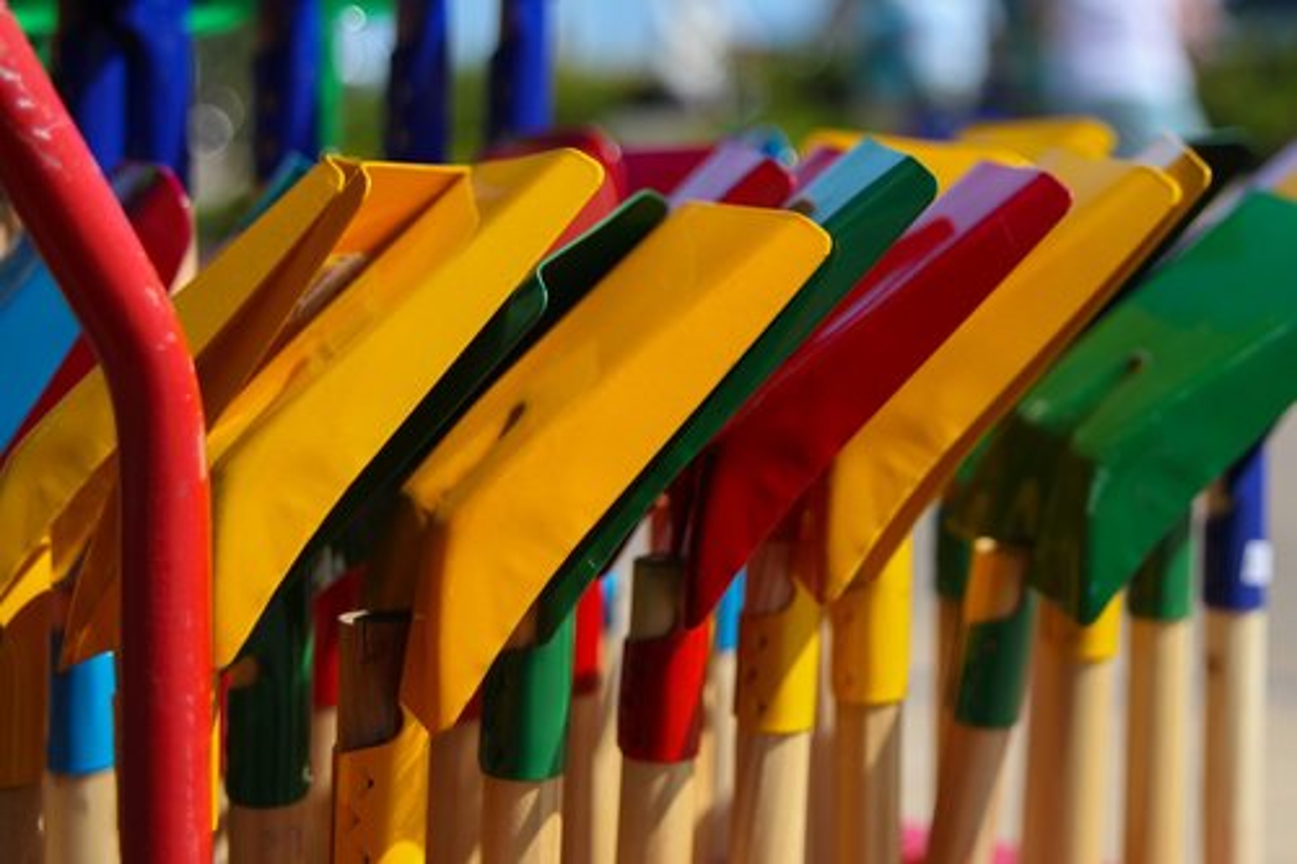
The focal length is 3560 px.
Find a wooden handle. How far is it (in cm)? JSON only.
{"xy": [1158, 743], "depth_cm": 134.9}
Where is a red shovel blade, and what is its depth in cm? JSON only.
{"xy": [862, 361], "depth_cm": 113.0}
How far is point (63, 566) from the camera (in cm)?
110.3
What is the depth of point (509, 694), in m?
1.104
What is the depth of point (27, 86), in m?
0.928
